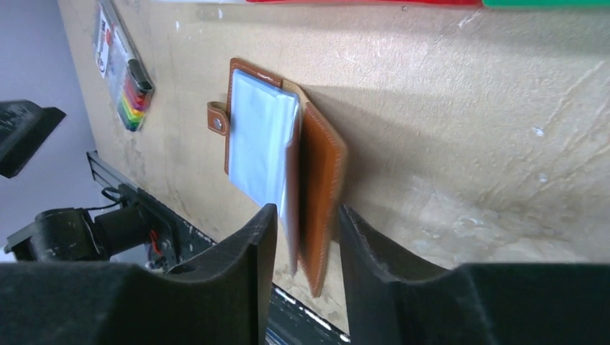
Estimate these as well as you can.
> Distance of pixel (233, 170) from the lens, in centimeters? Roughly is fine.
27 cm
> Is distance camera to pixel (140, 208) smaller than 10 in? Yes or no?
No
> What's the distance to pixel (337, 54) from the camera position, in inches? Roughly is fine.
7 in
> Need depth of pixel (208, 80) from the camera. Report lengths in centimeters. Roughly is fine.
27 cm
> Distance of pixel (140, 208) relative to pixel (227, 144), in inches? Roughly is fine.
11 in
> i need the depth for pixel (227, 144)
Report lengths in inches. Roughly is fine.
10 in
